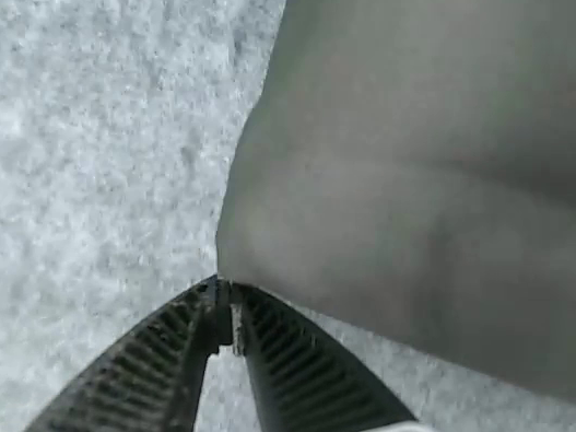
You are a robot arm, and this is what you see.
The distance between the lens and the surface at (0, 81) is 0.133 m.
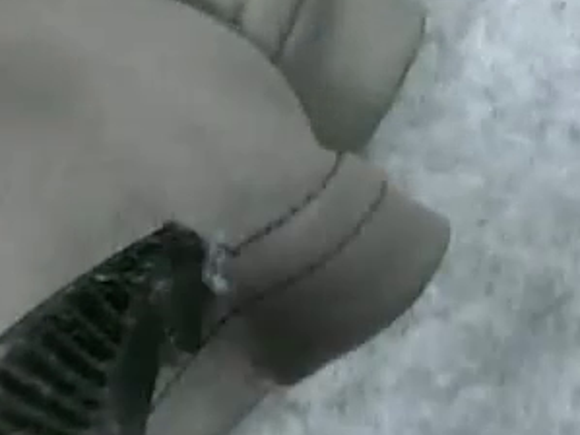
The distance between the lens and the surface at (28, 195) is 0.131 m.
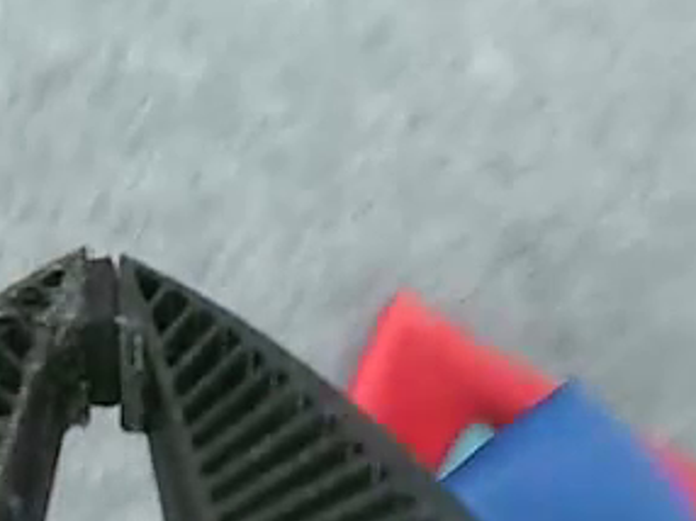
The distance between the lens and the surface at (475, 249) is 0.344 m.
